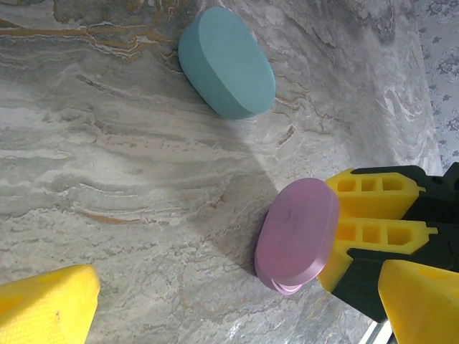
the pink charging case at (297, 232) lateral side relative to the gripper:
right
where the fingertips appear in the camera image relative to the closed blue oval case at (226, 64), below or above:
below
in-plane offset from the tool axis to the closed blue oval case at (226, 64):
left by 0.006 m, then up by 0.060 m
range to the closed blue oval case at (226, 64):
0.137 m
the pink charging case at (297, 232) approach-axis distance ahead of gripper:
0.049 m
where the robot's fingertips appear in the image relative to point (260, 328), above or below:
above
